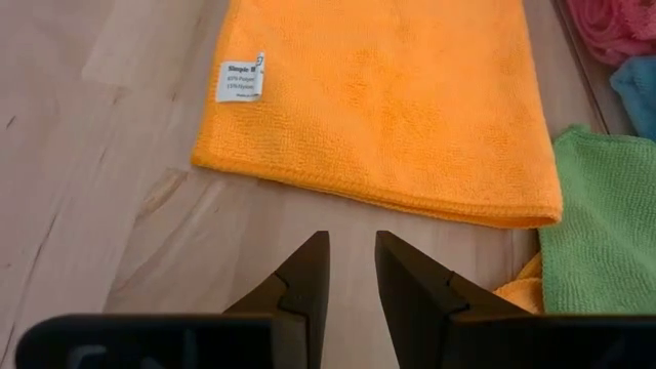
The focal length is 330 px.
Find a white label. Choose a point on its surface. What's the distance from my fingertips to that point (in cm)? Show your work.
Where the fingertips would meet: at (358, 242), depth ~ 10.9 cm
White label: at (239, 79), depth ~ 16.3 cm
Forward = object depth - fingertip depth = 16.3 - 10.9 = 5.4 cm
Right of the fingertips ~ -5.3 cm
Down from the fingertips ~ -7.1 cm
Straight-line distance = sqrt(forward**2 + right**2 + down**2) = sqrt(5.4**2 + (-5.3)**2 + (-7.1)**2) = 10.4 cm
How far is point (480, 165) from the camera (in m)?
0.180
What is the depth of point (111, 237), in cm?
13.7
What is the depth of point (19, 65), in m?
0.150
